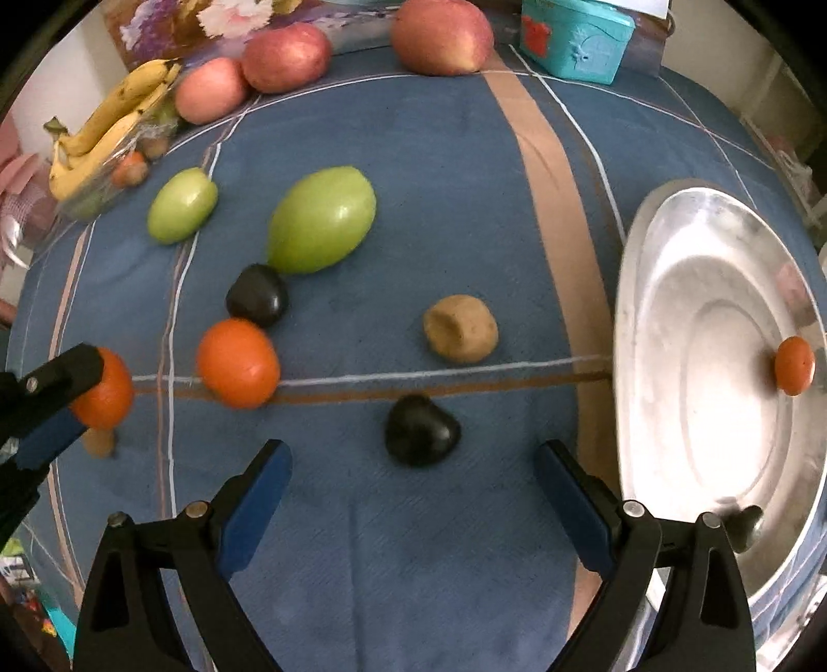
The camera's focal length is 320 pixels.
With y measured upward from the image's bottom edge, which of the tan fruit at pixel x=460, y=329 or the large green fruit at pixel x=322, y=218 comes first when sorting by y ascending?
The tan fruit

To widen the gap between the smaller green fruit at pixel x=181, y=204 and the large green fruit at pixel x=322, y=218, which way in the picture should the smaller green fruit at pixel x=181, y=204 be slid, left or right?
Left

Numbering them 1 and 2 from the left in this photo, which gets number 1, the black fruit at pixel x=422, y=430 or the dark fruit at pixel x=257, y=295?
The dark fruit

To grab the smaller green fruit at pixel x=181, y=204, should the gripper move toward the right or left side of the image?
Left

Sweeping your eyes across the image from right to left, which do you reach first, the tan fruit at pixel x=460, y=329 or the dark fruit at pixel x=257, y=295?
The tan fruit

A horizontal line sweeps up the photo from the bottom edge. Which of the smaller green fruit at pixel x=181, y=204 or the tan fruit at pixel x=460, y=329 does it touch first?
The tan fruit

